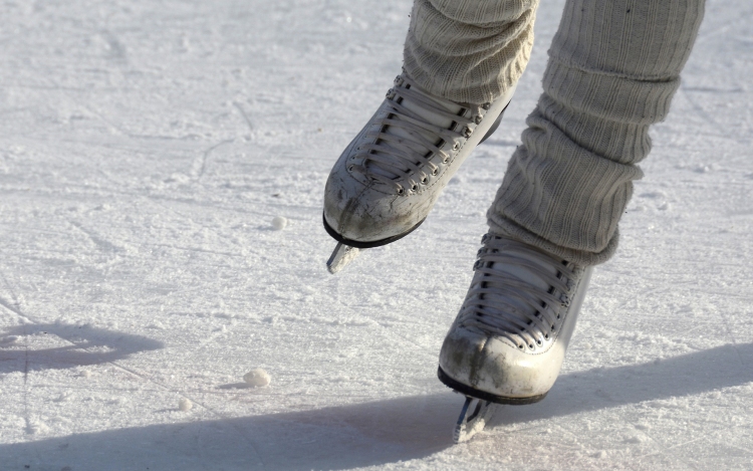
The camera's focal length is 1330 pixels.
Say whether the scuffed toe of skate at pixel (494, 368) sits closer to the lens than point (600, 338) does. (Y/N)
Y
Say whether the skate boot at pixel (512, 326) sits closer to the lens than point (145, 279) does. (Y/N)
Y
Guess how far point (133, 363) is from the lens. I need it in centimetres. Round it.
It's 125 centimetres away.
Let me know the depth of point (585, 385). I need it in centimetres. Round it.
Close to 123 centimetres.
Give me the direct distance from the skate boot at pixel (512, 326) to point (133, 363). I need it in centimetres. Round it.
Just about 37 centimetres.
